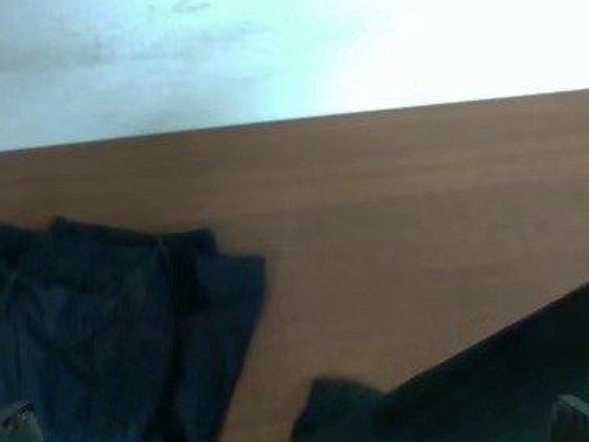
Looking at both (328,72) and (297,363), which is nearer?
(297,363)

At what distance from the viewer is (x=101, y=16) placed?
550 mm

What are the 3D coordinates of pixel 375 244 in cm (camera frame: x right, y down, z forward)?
(9.0, 2.7, 57.5)

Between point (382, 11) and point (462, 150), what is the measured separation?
197 millimetres

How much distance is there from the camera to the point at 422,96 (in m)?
0.695

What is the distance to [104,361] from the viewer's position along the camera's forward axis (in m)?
0.462

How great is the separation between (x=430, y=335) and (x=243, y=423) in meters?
0.200

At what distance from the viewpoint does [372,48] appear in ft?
2.050

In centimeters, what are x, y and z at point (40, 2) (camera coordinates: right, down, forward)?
(-25.5, -21.9, 52.9)

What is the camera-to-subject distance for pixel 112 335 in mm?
469

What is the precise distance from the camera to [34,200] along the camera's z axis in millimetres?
623

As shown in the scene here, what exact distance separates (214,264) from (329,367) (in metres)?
0.155

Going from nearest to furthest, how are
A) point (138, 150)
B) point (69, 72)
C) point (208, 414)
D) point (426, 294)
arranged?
point (208, 414), point (426, 294), point (69, 72), point (138, 150)

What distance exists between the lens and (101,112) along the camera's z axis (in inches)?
25.52

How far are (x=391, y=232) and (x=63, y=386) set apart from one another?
1.203 feet

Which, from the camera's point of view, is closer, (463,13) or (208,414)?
(208,414)

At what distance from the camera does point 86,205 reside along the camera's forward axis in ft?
2.023

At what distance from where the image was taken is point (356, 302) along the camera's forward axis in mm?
534

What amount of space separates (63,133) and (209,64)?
216mm

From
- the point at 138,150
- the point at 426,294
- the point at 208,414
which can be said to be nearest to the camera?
the point at 208,414

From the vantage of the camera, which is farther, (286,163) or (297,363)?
(286,163)

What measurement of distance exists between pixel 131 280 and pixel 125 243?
0.068 metres

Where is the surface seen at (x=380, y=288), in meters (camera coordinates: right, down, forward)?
(0.091, 0.071, 0.543)
